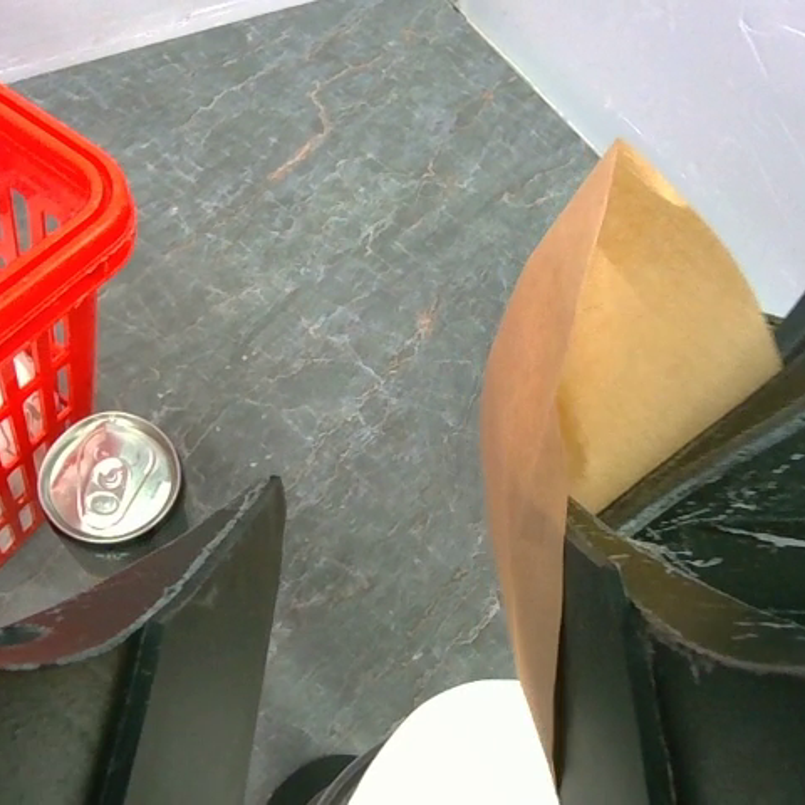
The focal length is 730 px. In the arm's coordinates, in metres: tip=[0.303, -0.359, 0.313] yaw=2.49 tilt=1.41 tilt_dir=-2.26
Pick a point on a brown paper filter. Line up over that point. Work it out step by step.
Brown paper filter: pixel (633, 344)
Going straight down, the gripper lands at: (282, 701)
Error right in the picture ≈ 0.027 m
Error up in the picture ≈ 0.008 m
Picture right, in the arm's axes = (cos(yaw), sin(yaw)) = (cos(2.49), sin(2.49)) = (-0.795, 0.606)
Picture up, in the arm's axes = (-sin(yaw), cos(yaw)) = (-0.606, -0.795)
Move = error right * picture right + error up * picture up = 0.027 * (-0.795, 0.606) + 0.008 * (-0.606, -0.795) = (-0.026, 0.010) m
Goal = tip + move = (0.303, -0.359) + (-0.026, 0.010) = (0.277, -0.349) m
Length of the move = sqrt((-0.026)^2 + 0.010^2) = 0.028 m
Lined up before the move (within 0.02 m)? 0.028 >= 0.02, so no
